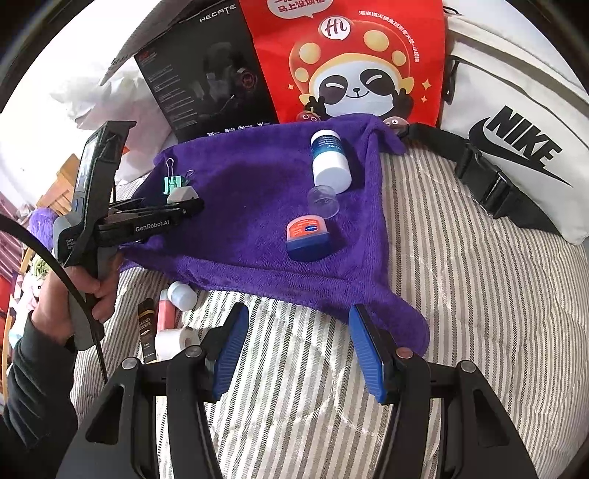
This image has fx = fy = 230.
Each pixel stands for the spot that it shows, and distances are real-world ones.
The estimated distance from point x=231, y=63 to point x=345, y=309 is 33.0 cm.
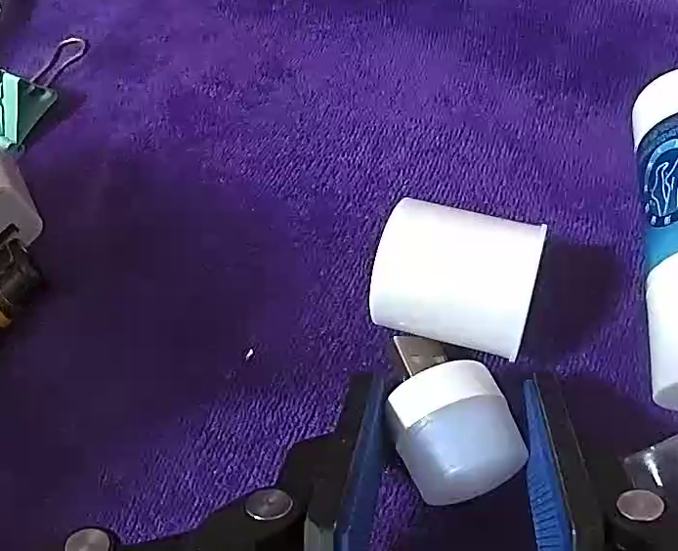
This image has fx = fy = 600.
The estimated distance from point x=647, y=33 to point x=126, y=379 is 16.0 cm.
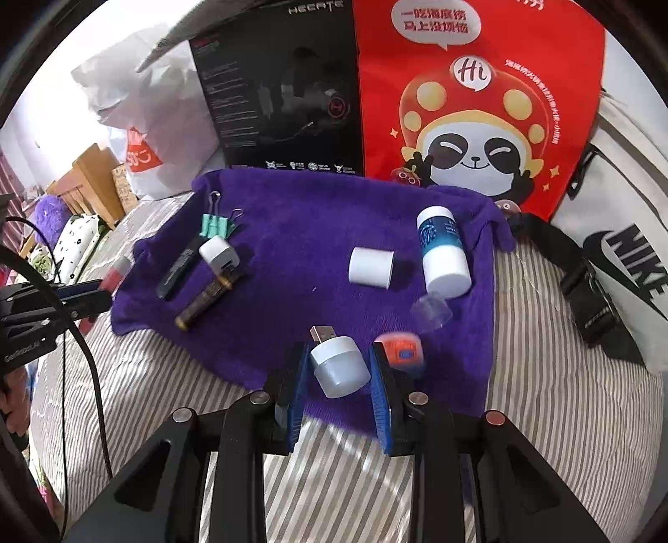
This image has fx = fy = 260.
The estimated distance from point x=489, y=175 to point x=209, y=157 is 37.6 cm.
